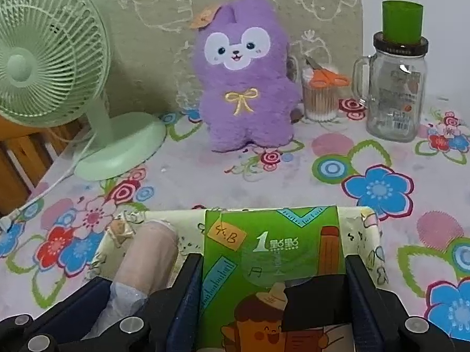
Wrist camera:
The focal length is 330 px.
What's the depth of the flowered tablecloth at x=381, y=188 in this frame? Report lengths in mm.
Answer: 362 millimetres
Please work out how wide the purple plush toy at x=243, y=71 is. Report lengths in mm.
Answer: 120 millimetres
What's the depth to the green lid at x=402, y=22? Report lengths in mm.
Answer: 329 millimetres
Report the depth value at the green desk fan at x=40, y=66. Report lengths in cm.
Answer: 28 centimetres
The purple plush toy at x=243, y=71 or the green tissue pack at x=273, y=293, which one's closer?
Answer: The green tissue pack
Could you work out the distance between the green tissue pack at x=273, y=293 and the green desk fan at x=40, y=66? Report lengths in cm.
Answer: 36 centimetres
